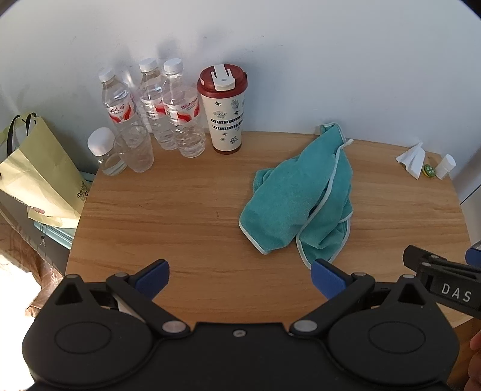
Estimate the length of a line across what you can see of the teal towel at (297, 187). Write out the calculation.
Physical span ≈ 18.9 cm
Endpoints: (255, 174), (352, 206)
Apparent span = sqrt((352 - 255)^2 + (206 - 174)^2) = 102 px
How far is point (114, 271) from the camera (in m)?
0.36
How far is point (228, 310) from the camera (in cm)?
33.1
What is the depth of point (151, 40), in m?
0.30
